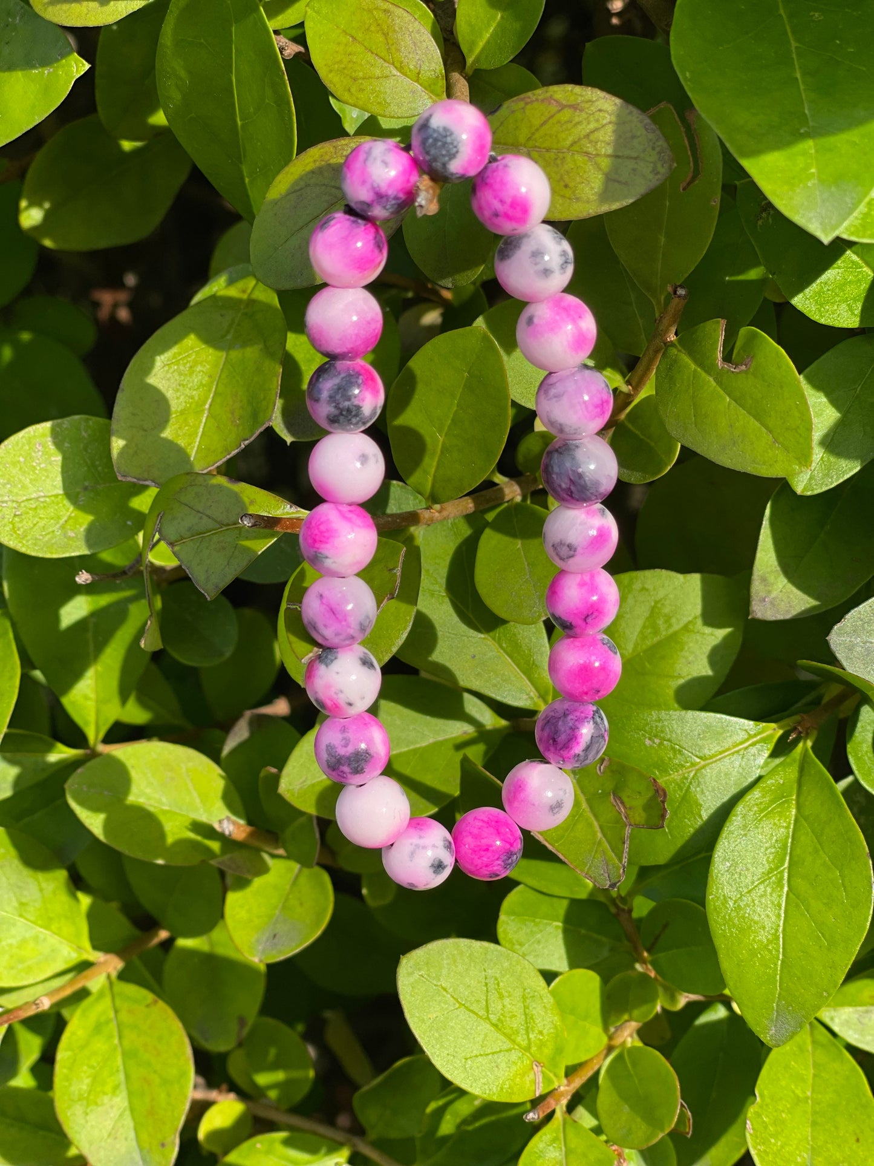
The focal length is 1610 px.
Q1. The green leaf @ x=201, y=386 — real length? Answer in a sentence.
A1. From one end to the other, the green leaf @ x=201, y=386 is roughly 26 millimetres.

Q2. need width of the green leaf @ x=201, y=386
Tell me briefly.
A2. The green leaf @ x=201, y=386 is roughly 16 millimetres across.

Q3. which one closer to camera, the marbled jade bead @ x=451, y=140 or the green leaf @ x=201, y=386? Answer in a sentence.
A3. Comparing the marbled jade bead @ x=451, y=140 with the green leaf @ x=201, y=386, the nearer to the camera is the marbled jade bead.

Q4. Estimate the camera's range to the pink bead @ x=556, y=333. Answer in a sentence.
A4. The camera is separated from the pink bead @ x=556, y=333 by 160 millimetres.

